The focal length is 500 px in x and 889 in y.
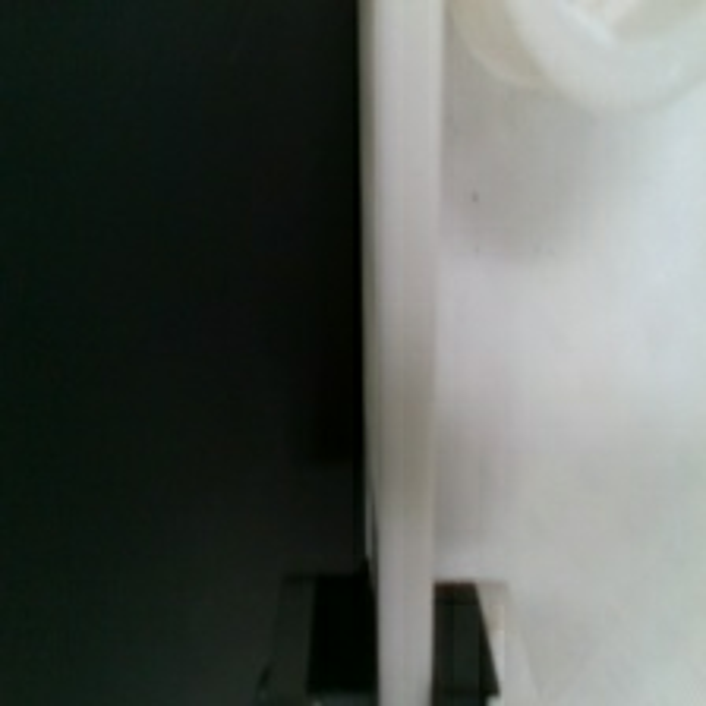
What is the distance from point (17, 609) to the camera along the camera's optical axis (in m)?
0.105

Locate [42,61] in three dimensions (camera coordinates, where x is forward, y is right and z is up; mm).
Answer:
(85, -54, 28)

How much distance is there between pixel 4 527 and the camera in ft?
0.333

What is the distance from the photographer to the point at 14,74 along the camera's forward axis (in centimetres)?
8.5

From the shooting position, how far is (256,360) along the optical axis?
9.8 centimetres

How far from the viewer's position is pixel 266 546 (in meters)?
0.106

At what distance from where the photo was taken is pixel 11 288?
3.64 inches

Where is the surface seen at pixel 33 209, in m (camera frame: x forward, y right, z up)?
(0.090, -0.059, 0.014)

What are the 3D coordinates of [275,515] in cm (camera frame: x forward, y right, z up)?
(10.5, -1.7, -2.0)

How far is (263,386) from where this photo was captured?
9.9cm

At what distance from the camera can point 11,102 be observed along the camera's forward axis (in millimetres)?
86

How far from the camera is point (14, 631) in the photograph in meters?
0.106
